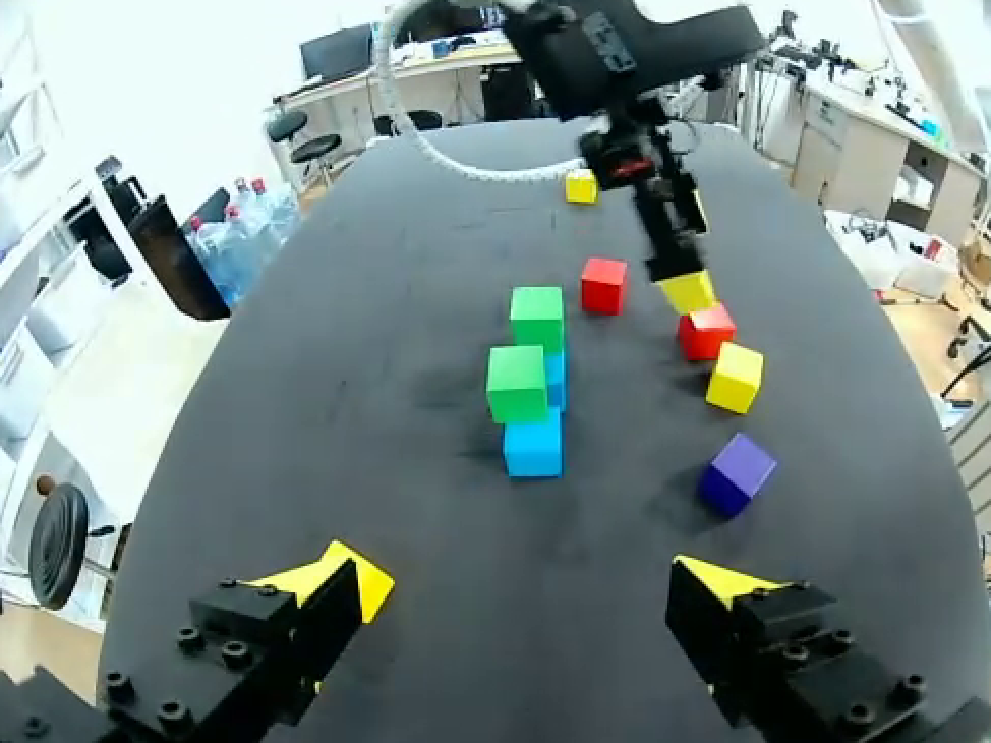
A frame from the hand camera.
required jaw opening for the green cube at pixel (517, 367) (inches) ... 1.2
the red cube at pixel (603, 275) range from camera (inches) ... 12.1
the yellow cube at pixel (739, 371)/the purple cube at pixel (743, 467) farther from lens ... yellow cube
